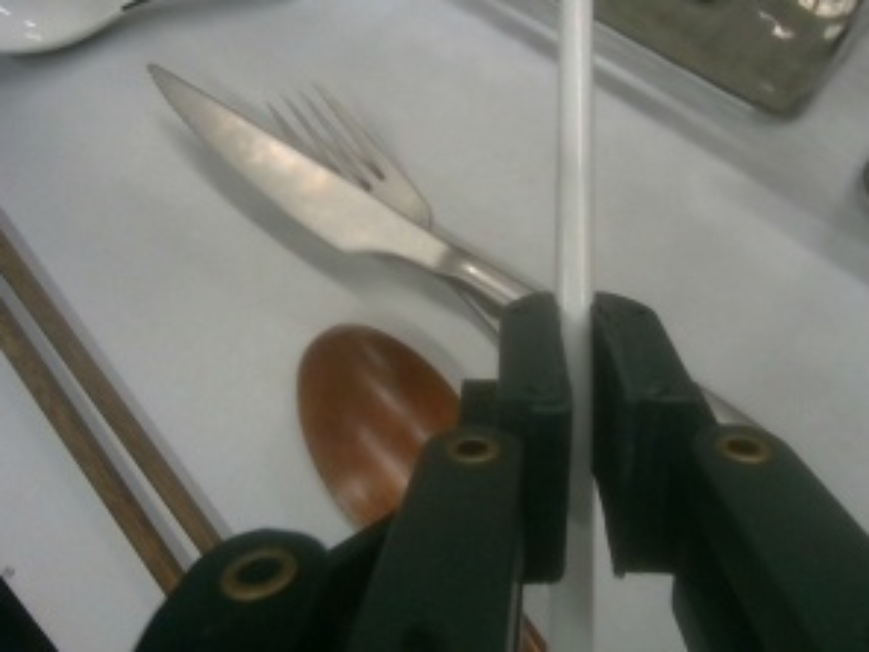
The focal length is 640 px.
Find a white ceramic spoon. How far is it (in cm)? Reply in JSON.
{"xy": [1, 10], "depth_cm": 23.7}
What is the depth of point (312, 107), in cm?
22.8
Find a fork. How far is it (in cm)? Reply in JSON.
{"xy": [333, 139], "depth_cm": 22.2}
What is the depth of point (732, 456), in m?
0.066
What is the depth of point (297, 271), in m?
0.204
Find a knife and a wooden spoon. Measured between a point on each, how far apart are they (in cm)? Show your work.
Knife: pixel (350, 218), depth ≈ 19.1 cm
Wooden spoon: pixel (377, 397), depth ≈ 16.9 cm
Offset across the image ≈ 5.2 cm
Depth offset = 19.1 - 16.9 = 2.2 cm
Straight-line distance = √(offset across the image² + depth offset²) = √(5.2² + 2.2²) = 5.6 cm
